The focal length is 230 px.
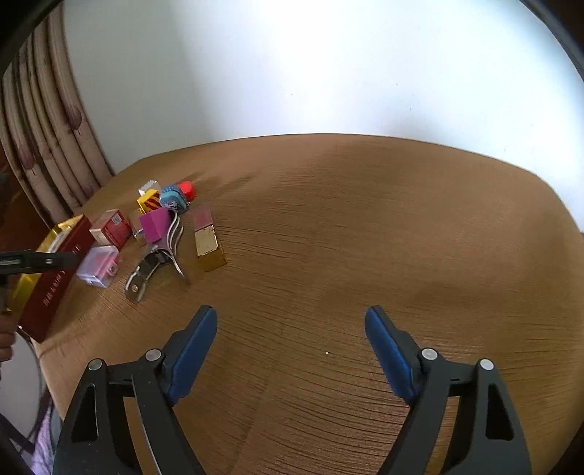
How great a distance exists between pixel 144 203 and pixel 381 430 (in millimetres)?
354

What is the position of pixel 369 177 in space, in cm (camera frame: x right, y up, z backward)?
(9.5, 8.4, -24.2)

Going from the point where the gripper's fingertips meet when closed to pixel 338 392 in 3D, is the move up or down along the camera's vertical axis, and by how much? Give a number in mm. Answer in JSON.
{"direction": "down", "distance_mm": 42}

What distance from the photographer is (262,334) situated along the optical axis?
5.42 inches

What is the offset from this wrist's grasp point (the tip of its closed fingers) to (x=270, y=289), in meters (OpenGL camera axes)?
(-0.014, 0.007, -0.033)

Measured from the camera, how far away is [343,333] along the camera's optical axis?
0.13 meters

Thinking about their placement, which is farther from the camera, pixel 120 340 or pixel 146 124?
pixel 146 124

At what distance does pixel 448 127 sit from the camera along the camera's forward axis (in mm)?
272

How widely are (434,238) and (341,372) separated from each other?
0.435 feet

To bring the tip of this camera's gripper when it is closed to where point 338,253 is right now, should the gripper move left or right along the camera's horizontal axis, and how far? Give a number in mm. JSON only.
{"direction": "right", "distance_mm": 38}

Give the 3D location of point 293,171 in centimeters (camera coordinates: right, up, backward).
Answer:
(0.6, 10.3, -28.4)

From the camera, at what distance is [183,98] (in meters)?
0.42

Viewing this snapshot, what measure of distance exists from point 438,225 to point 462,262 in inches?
1.77

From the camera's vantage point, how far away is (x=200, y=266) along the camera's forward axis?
0.19m

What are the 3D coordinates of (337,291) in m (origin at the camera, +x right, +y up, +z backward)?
(0.033, -0.028, -0.151)

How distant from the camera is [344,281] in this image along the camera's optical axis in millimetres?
155

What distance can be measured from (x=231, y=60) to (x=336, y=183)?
354mm

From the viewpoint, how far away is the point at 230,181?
30.3 centimetres

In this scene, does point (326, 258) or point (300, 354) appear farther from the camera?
point (326, 258)

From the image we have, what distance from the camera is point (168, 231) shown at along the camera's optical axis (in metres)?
0.22

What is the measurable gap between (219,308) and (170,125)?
0.59 meters

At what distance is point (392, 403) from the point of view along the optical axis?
0.301ft

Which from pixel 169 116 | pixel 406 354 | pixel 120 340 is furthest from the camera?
pixel 169 116

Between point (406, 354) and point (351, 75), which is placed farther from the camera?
point (351, 75)

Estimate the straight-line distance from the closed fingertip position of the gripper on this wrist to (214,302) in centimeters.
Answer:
6.7

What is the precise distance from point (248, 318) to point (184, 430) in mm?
92

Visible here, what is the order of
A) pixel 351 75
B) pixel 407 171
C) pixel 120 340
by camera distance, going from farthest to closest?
pixel 351 75 → pixel 407 171 → pixel 120 340
